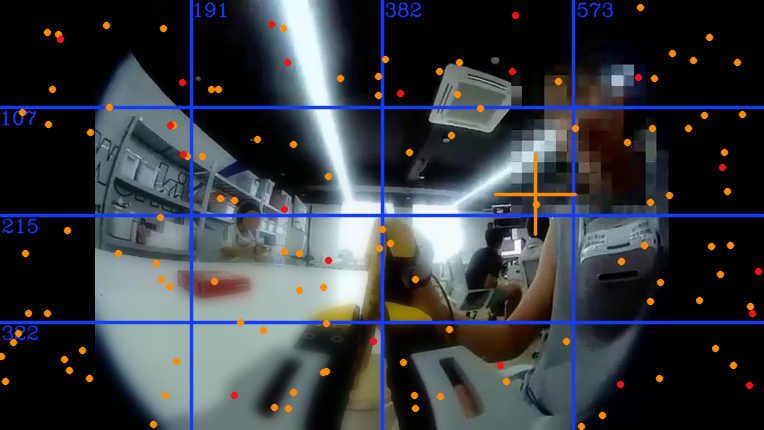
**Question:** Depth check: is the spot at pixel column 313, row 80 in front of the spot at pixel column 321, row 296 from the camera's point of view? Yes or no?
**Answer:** no

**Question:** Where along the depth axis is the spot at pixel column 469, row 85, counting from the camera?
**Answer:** 1.39 m

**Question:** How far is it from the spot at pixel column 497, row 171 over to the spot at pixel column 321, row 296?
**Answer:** 4.01 m

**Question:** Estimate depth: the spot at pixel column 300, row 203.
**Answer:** 2.22 m

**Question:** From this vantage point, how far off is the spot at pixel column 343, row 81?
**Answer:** 1.80 m

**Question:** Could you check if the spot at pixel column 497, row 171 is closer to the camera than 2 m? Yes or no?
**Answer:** no

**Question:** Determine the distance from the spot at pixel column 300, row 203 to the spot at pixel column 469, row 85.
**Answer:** 2.34 m

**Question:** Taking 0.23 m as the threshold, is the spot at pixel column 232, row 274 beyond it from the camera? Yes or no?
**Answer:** yes

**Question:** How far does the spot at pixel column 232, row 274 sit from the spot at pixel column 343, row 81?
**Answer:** 2.23 m

